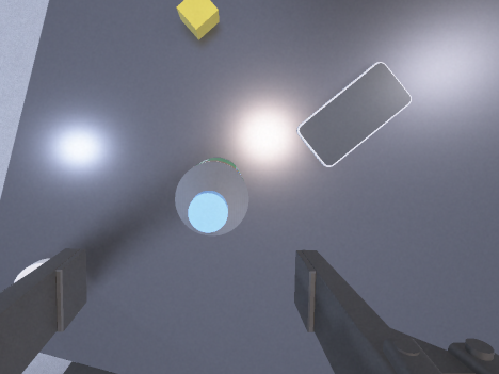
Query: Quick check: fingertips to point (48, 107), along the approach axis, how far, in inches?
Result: Approx. 12 inches.
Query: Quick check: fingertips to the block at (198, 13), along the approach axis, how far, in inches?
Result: Approx. 10 inches.
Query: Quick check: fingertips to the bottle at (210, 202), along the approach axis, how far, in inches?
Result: Approx. 4 inches.
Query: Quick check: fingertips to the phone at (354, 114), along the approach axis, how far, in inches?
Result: Approx. 11 inches.
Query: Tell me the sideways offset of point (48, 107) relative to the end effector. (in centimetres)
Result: 22 centimetres to the left.
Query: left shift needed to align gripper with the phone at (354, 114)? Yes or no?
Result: No.
